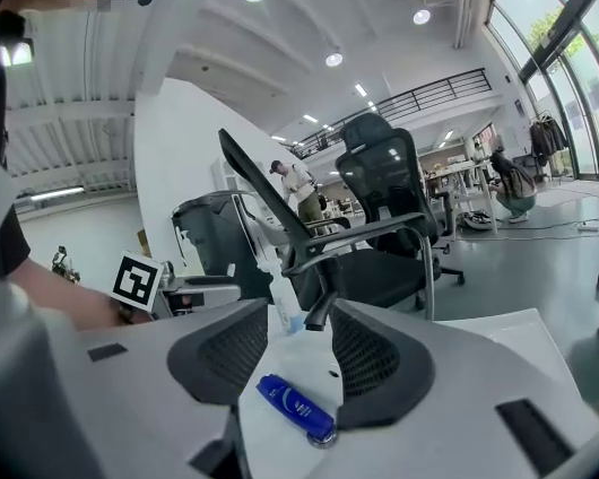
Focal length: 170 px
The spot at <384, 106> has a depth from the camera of 413.2 centimetres.
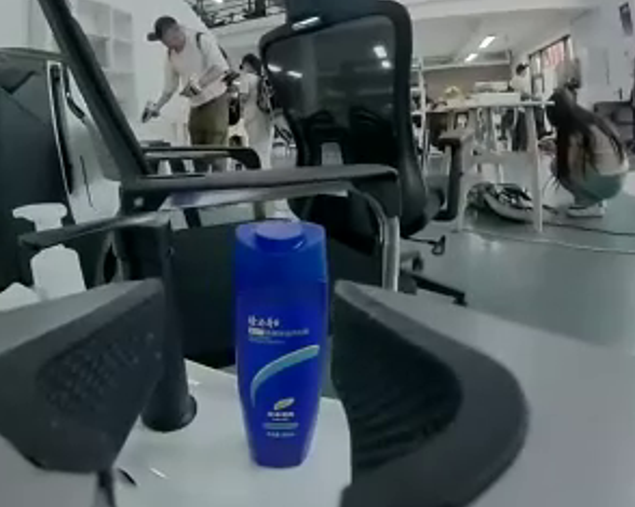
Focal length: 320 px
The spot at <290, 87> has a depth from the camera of 88.4 centimetres.
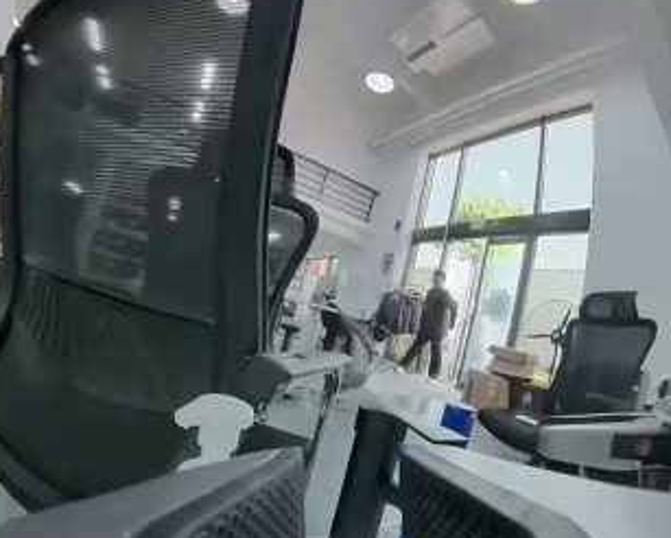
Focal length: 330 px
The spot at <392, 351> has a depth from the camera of 587.6 centimetres.
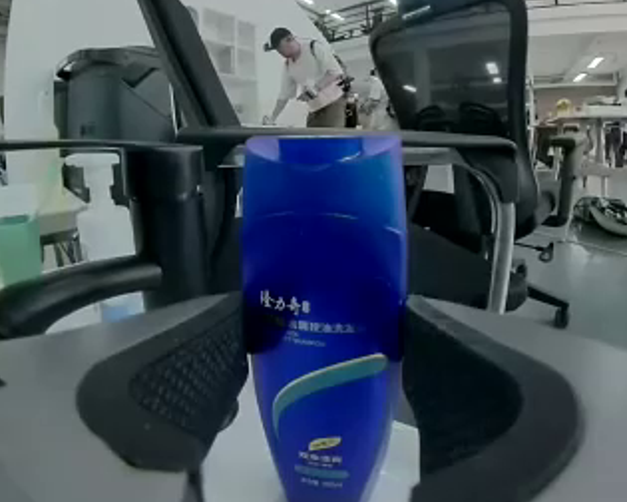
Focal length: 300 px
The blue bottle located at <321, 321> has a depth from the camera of 8.6 centimetres.
